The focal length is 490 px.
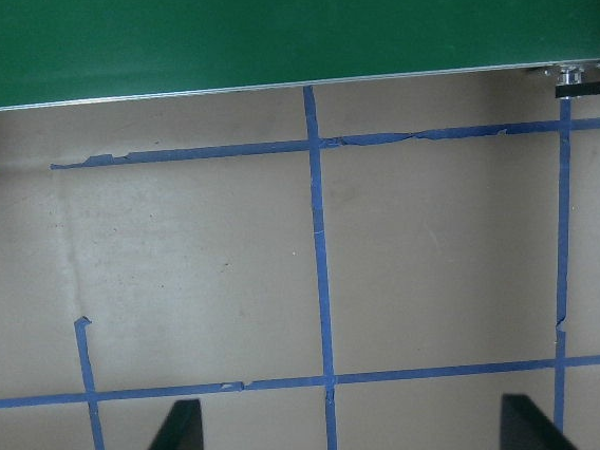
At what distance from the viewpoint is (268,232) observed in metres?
0.481

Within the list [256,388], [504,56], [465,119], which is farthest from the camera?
[256,388]

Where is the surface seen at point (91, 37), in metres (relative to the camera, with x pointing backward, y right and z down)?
(-0.386, -0.162, -0.146)

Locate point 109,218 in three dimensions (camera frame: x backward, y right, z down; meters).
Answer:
(-0.482, -0.186, -0.007)

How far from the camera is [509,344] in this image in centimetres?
49.7

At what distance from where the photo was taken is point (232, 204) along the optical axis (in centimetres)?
47.7

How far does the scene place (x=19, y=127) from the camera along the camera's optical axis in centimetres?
46.8

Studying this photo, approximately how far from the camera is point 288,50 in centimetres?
38.4

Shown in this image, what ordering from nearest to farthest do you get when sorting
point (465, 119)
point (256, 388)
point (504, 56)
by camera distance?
1. point (504, 56)
2. point (465, 119)
3. point (256, 388)

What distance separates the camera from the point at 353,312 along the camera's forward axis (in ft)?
1.619

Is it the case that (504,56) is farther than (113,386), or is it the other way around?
(113,386)

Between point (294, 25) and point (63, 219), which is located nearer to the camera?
point (294, 25)

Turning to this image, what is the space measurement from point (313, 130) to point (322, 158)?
2.8 cm

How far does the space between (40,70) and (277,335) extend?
12.42 inches

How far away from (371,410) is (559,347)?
0.675ft

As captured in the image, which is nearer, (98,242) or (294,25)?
(294,25)

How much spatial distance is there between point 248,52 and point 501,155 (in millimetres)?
256

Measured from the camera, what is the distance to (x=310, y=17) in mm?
380

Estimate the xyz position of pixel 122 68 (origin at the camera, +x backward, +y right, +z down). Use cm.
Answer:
(-38.8, -13.9, -12.3)

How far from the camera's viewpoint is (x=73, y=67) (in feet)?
1.276

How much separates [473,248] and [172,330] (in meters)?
0.314

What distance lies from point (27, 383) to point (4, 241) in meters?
0.151

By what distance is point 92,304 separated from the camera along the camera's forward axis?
49.7cm
